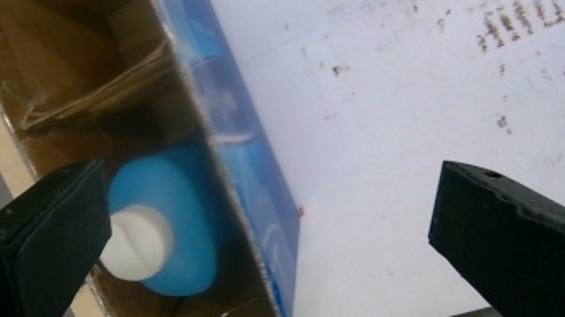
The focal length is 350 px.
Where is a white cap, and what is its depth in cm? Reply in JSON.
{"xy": [135, 241], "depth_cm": 15.0}
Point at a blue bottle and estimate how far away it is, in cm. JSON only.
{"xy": [173, 204], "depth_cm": 17.2}
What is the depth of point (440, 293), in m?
0.330
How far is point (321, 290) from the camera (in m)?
0.350
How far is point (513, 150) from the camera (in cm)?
29.7
